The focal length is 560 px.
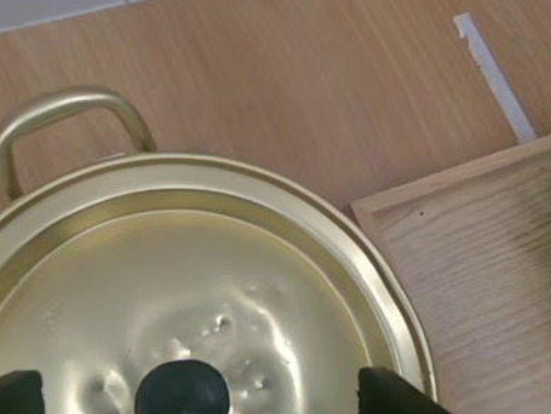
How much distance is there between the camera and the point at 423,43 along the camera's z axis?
33.0 centimetres

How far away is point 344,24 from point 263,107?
0.074m

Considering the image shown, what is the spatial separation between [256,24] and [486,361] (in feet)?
0.694

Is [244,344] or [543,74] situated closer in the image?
[244,344]

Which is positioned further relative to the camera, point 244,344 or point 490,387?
point 490,387

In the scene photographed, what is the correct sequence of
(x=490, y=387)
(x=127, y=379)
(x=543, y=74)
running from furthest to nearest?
1. (x=543, y=74)
2. (x=490, y=387)
3. (x=127, y=379)

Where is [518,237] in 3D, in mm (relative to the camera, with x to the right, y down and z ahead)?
(125, 16, 289)

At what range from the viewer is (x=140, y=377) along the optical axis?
167mm

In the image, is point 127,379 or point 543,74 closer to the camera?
point 127,379

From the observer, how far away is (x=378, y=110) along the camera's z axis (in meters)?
0.308

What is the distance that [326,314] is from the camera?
0.191m

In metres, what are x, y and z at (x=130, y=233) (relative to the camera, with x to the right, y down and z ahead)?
(-0.050, 0.009, 0.189)

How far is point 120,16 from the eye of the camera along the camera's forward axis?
0.971 ft

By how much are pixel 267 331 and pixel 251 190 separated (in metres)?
0.050

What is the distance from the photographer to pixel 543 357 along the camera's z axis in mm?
269

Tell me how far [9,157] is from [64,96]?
2.6cm

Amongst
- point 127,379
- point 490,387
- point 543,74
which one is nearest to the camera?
point 127,379

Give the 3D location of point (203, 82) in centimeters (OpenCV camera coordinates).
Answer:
(-3.8, -6.4, 29.3)

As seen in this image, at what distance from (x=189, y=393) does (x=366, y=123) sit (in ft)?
0.649

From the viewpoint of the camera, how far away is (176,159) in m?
0.193

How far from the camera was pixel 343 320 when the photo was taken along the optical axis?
0.628 ft

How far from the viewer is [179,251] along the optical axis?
18.9cm

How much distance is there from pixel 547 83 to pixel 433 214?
12.6 centimetres
